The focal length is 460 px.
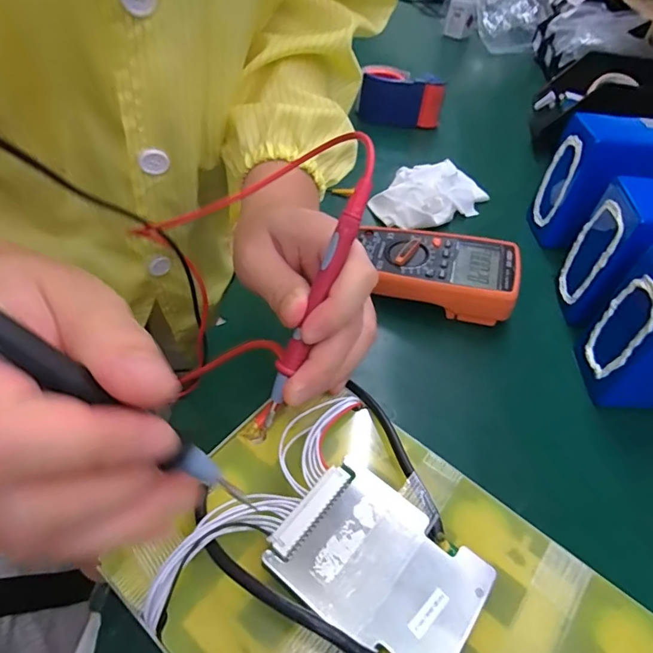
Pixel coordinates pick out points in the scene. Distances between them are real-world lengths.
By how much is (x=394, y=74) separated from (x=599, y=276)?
500 millimetres

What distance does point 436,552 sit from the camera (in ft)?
0.652

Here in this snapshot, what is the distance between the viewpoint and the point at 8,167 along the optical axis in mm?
318

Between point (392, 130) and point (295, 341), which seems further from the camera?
point (392, 130)

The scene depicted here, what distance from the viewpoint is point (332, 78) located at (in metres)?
0.382

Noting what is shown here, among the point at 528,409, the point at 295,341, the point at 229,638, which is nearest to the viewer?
the point at 229,638

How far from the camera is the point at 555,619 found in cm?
19.3

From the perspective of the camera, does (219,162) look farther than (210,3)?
Yes

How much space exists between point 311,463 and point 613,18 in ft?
3.673

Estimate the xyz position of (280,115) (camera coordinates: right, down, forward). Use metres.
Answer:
(-0.031, -0.142, 0.313)

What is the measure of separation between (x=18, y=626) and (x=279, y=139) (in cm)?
48.5

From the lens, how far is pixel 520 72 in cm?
105.6

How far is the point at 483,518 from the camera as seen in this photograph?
219 millimetres

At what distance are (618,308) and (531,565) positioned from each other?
0.288 meters

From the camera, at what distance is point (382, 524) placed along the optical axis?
204 mm

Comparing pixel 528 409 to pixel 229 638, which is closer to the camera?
pixel 229 638

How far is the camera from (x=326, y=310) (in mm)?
216

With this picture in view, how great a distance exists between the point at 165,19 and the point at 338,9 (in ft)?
0.491

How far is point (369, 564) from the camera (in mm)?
193

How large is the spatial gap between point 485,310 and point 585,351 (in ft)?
0.330

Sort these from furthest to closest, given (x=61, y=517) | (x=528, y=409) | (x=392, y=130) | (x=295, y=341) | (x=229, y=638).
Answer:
(x=392, y=130) → (x=528, y=409) → (x=295, y=341) → (x=229, y=638) → (x=61, y=517)

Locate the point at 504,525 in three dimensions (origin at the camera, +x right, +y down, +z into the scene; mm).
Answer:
(84, 93, 218)

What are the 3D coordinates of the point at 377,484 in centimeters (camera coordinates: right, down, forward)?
(2.4, 7.4, 21.7)
